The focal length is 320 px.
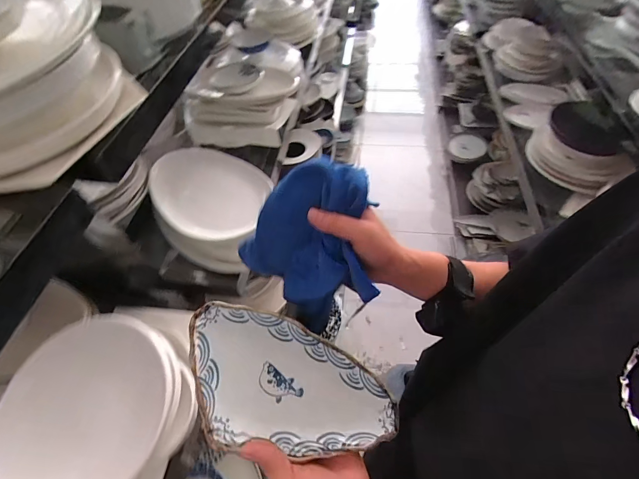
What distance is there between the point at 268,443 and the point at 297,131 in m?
1.07

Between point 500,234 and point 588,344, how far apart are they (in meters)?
1.65

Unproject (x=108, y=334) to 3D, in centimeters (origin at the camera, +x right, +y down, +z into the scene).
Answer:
(-32.3, 14.6, 49.6)

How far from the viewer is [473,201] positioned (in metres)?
1.84

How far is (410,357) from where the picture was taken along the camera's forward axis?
1.51 metres

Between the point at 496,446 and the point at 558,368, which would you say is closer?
the point at 558,368

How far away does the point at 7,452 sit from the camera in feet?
1.35

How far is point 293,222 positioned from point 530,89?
176.9 cm

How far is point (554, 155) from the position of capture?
121.5cm

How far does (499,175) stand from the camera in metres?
1.70

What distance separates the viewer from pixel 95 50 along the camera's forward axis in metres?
0.43

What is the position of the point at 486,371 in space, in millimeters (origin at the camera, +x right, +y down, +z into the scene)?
(154, 122, 299)

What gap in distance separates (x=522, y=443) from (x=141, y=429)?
460 mm

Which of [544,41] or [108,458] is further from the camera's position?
[544,41]

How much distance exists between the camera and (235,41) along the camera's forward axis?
127.8 centimetres

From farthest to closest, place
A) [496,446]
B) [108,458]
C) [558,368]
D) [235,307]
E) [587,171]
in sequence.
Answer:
[587,171] → [108,458] → [235,307] → [496,446] → [558,368]

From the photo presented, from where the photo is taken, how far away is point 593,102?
1.35 meters

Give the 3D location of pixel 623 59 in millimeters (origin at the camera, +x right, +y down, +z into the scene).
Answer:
(1198, -710, 1275)

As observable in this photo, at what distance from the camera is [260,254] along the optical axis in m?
0.38

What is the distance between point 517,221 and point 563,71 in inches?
38.29

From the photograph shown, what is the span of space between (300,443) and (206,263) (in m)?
0.49

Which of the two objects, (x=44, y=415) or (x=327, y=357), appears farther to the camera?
(x=44, y=415)

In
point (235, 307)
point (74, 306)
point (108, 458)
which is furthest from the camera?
point (74, 306)
